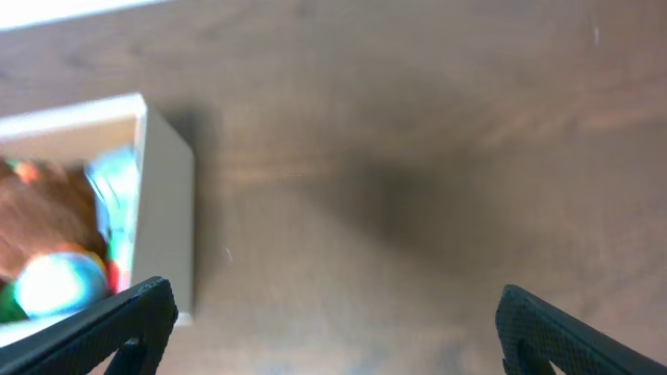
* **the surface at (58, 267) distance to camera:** 26.1 cm.
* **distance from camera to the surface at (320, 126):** 39.4 cm.
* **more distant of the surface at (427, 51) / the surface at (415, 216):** The surface at (427, 51).
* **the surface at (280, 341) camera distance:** 30.6 cm.
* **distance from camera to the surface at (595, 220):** 32.1 cm.
